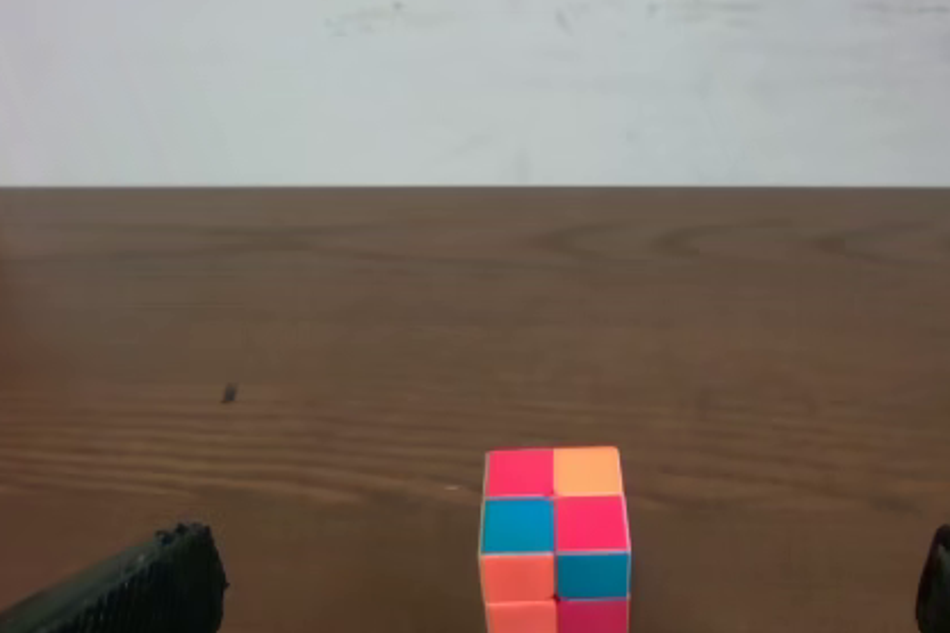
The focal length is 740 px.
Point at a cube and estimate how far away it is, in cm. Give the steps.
Position in the image: (557, 515)
Endpoints: (479, 545), (629, 545)
Size in the image = 629 - 479 = 150 px
Physical size ≈ 4.9 cm
Distance = focal length × physical size / size in the image = 740 × 4.9 / 150 = 24.2 cm
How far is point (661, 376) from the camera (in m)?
0.397
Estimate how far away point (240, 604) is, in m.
0.281
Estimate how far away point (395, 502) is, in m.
0.325
